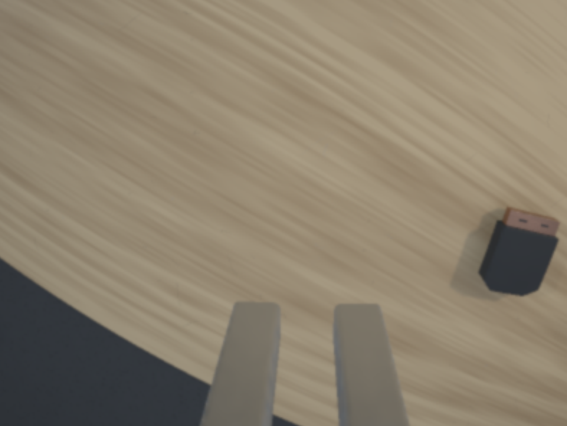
Operator: What's the depth of the plug at pixel (518, 252) in this frame?
Robot: 21.6 cm
Operator: What depth does the camera see the spot at pixel (300, 190) at?
Robot: 22.6 cm
Operator: Check: the spot at pixel (252, 137) nearer than 48 cm to camera? Return a boolean.
Robot: True
Operator: I want to know how far the spot at pixel (161, 265) is from the camera.
Robot: 24.6 cm
